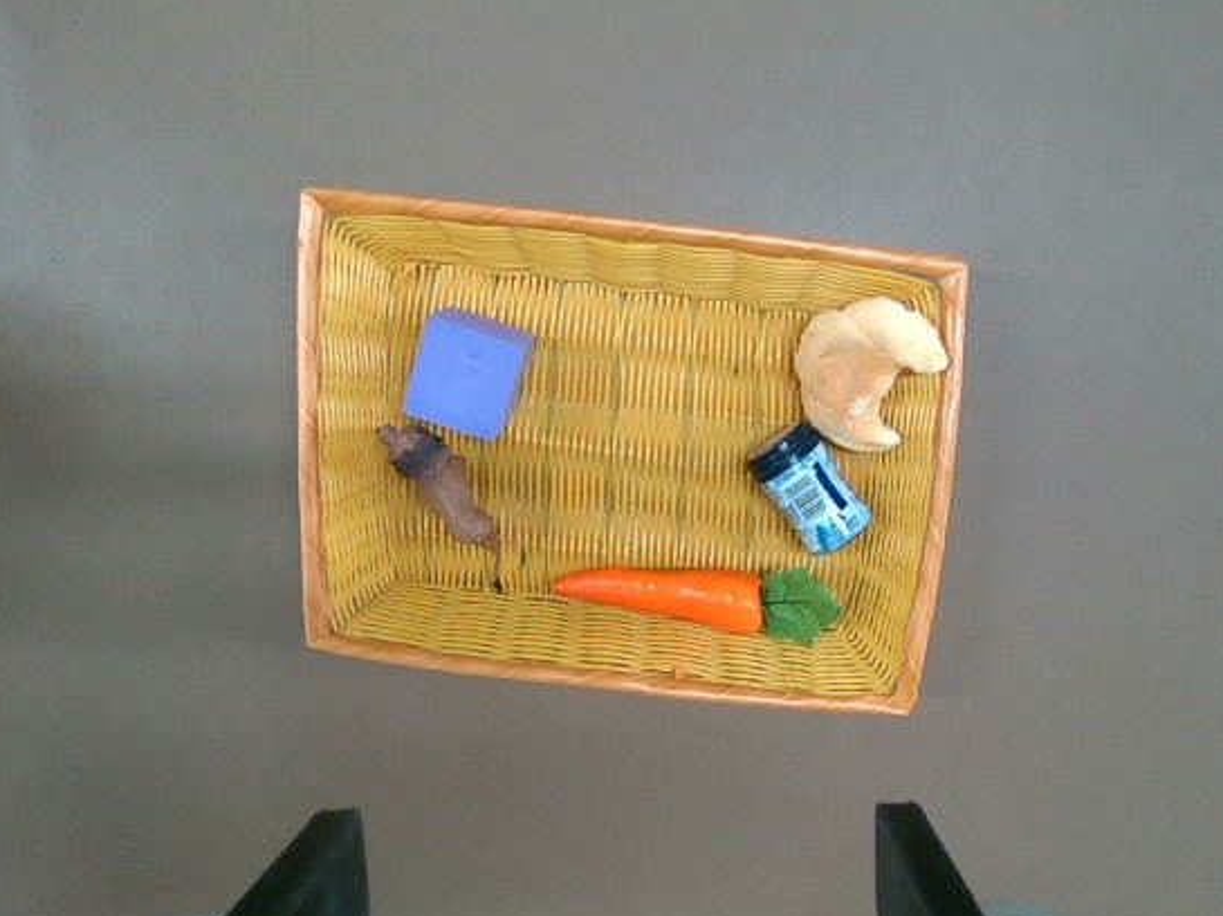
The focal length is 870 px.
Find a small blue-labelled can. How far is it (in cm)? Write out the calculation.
Location: (808, 490)
Endpoints: (775, 440), (850, 541)
Size in the image = √((850 - 775)² + (541 - 440)²) = 126 px
Real size ≈ 7.8 cm
Distance from the camera = focal length × real size / size in the image = 870 × 7.8 / 126 = 53.9 cm
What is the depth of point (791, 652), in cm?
56.5
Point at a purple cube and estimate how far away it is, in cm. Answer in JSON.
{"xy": [467, 376], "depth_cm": 50.7}
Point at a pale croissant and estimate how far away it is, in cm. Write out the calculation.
Location: (862, 369)
Endpoints: (820, 433), (903, 305)
Size in the image = √((903 - 820)² + (433 - 305)²) = 153 px
Real size ≈ 9.1 cm
Distance from the camera = focal length × real size / size in the image = 870 × 9.1 / 153 = 51.7 cm
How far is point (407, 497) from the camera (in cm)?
57.8
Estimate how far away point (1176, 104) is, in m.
0.53
